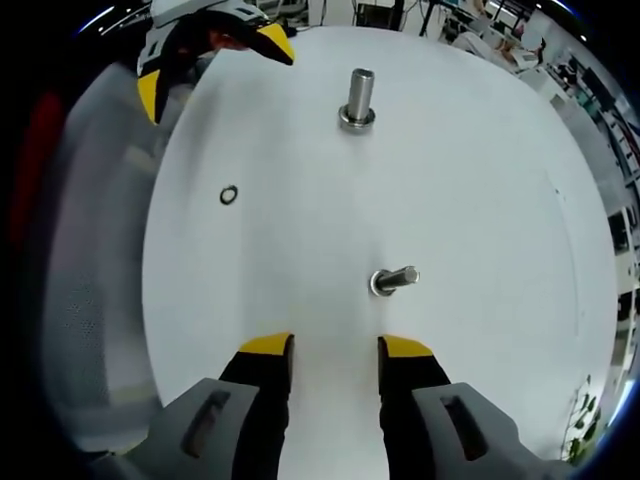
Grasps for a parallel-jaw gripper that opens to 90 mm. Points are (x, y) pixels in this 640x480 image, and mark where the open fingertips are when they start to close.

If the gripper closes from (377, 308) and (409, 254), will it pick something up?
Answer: Yes

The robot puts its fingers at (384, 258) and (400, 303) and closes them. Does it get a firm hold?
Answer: Yes

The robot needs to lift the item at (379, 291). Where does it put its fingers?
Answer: [[378, 248], [406, 312]]

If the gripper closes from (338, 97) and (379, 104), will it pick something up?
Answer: Yes

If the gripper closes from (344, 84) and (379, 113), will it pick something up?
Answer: Yes

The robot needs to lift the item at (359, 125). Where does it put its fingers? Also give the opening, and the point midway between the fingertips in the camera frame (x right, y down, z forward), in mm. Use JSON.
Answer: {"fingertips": [[340, 94], [378, 101]], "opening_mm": 35, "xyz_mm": [29, -133, 158]}

